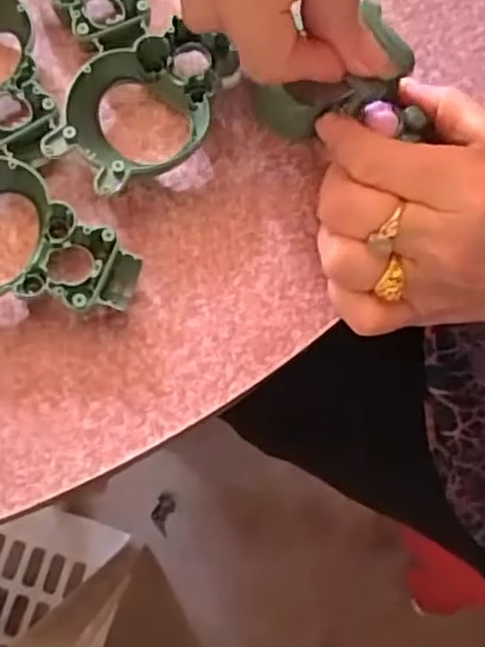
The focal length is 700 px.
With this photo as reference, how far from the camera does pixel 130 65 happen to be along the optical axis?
298 mm

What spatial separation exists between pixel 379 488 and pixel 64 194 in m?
0.32

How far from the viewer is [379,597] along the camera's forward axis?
3.348 feet

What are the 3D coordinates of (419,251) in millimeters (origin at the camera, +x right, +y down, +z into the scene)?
(64, -27, 264)

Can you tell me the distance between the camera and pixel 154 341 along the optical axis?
0.929 ft

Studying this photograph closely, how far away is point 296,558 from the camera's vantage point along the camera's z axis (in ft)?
3.42

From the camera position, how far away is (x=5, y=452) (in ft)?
0.88

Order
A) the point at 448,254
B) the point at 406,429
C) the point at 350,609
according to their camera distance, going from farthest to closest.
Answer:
the point at 350,609 > the point at 406,429 > the point at 448,254

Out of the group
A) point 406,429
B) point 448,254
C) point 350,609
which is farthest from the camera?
point 350,609

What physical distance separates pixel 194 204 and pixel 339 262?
71mm

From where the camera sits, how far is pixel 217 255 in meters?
0.30

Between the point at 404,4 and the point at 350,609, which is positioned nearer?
the point at 404,4

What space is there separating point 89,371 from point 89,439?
0.03m

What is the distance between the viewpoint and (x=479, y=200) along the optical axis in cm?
25.3

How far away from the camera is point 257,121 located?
1.050ft

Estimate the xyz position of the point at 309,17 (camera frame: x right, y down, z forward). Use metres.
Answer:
(0.024, -0.114, 0.258)

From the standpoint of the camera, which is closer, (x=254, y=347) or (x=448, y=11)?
(x=254, y=347)

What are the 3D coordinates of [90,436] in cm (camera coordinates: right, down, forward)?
(-6.0, 4.4, 27.2)

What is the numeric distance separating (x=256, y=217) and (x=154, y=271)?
5.1 cm

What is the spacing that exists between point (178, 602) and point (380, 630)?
28.0 centimetres

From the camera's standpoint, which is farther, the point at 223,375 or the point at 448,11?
the point at 448,11

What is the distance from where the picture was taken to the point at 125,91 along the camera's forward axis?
311 mm

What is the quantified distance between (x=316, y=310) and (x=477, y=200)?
0.249ft
